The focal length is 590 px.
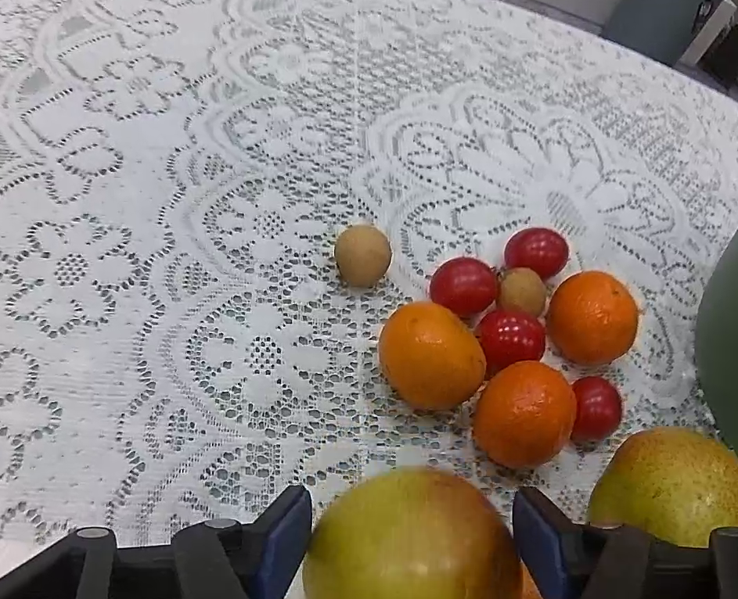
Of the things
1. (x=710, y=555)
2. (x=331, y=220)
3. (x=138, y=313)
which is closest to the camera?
(x=710, y=555)

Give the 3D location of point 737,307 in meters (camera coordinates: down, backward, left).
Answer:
(0.000, -0.241, -0.176)

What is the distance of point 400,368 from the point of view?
0.727 ft

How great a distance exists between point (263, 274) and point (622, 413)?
176mm

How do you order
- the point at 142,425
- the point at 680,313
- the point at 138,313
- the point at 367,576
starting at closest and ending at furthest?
the point at 367,576, the point at 142,425, the point at 138,313, the point at 680,313

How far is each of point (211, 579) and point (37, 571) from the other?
3.1 centimetres

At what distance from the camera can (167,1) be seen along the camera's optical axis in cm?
38.0

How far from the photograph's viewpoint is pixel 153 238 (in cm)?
25.8

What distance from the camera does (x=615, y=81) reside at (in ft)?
1.601

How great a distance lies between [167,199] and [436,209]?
142mm

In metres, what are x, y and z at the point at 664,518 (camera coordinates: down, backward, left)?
(0.068, -0.159, -0.094)

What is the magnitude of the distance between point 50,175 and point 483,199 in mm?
238

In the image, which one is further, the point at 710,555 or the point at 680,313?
the point at 680,313

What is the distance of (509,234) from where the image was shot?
0.320 meters

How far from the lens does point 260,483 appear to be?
0.208 m

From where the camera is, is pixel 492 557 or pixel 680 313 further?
pixel 680 313

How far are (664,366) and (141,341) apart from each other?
0.269 metres

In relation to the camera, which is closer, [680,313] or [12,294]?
[12,294]

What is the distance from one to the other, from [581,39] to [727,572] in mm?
571

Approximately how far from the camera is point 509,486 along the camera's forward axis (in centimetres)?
23.3

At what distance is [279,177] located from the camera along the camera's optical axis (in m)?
0.300

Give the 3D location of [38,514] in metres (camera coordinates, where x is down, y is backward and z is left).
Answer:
(0.074, -0.178, 0.123)

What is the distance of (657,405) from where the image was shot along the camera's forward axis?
279 mm
